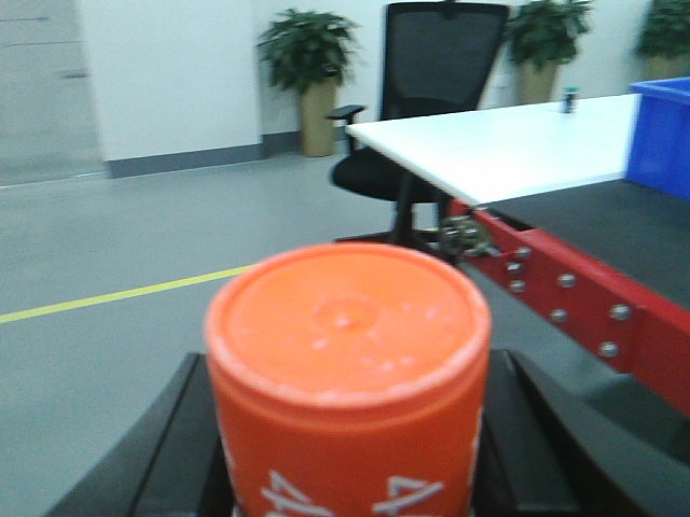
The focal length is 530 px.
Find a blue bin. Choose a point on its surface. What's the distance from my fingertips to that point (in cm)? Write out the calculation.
Where the fingertips would meet: pixel (344, 373), depth ≈ 12.0 cm
Blue bin: pixel (661, 135), depth ≈ 90.9 cm
Forward = object depth - fingertip depth = 90.9 - 12.0 = 78.9 cm
Right of the fingertips ≈ 53.5 cm
Down from the fingertips ≈ -20.9 cm
Straight-line distance = √(forward² + right² + down²) = √(78.9² + 53.5² + (-20.9)²) = 97.6 cm
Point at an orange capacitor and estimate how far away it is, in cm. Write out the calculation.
Location: (347, 365)
Edge pixels: (211, 379), (486, 379)
Size in pixels = 486 - 211 = 275 px
True size ≈ 4.2 cm
Distance = focal length · true size / size in pixels = 530 · 4.2 / 275 = 8.1 cm
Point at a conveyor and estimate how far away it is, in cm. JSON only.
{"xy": [582, 268], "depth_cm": 71.9}
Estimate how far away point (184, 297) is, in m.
2.725
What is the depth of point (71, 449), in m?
1.803
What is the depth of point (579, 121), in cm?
159.9
